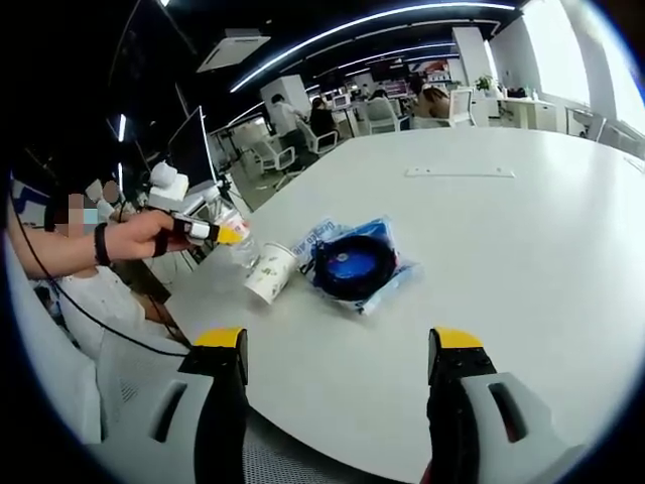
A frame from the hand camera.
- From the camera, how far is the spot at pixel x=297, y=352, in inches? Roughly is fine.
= 9
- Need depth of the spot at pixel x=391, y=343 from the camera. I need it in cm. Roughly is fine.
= 20
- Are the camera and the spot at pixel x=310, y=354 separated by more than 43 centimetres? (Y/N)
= N
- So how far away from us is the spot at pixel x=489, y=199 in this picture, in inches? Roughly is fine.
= 13
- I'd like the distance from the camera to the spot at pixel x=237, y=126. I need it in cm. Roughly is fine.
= 447
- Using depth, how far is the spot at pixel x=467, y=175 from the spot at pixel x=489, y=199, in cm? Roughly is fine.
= 12
